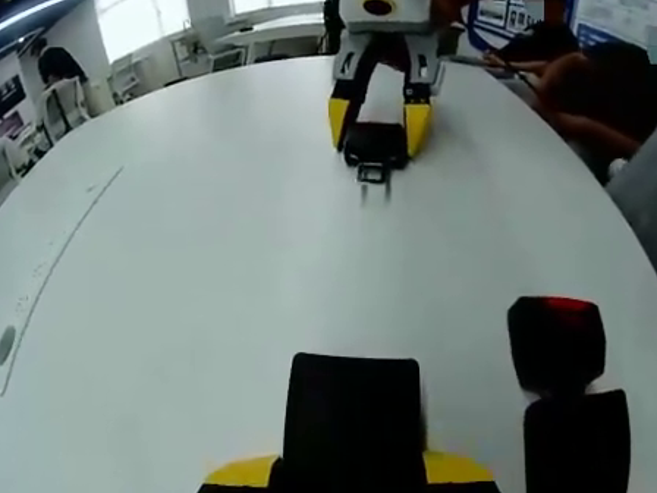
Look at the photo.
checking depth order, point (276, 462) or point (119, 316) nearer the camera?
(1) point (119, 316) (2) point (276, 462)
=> 2
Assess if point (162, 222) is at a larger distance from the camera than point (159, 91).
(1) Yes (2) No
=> 2
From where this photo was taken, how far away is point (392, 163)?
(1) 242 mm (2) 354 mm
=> 1
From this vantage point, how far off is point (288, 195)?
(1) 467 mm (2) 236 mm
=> 2
